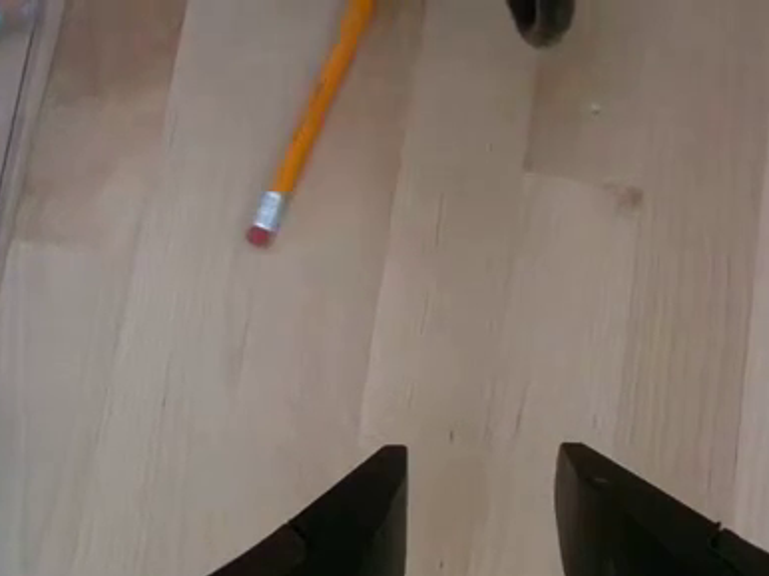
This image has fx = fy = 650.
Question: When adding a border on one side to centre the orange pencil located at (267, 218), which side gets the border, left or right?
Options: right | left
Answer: left

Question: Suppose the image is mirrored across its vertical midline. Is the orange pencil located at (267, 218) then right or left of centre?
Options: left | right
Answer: right

